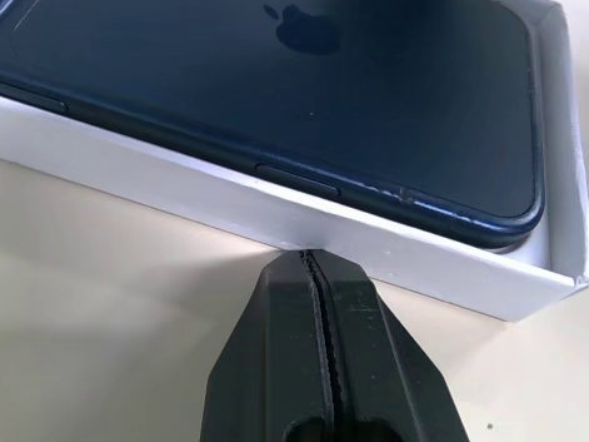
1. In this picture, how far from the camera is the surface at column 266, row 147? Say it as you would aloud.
four inches
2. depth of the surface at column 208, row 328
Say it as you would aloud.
four inches
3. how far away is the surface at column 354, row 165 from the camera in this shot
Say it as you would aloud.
four inches
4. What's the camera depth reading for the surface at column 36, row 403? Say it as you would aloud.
three inches
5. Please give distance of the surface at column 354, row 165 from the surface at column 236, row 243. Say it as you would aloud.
one inch
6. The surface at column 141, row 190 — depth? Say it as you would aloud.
four inches
